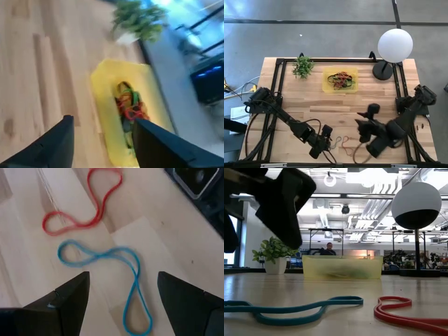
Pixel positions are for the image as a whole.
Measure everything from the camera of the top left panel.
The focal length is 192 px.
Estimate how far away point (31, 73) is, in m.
0.404
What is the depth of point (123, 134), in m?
0.394
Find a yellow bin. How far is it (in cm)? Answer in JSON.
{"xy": [110, 110], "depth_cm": 43.1}
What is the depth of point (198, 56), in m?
3.028
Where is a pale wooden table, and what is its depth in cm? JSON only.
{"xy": [25, 71], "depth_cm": 39.7}
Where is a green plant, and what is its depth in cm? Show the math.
Position in the image: (137, 18)
Edges: (113, 11), (162, 26)
Apparent size = √((162 − 113)² + (26 − 11)²) = 51 px
Actual size ≈ 15.5 cm
Depth = focal length × actual size ÷ apparent size = 192 × 15.5 ÷ 51 = 58.4 cm
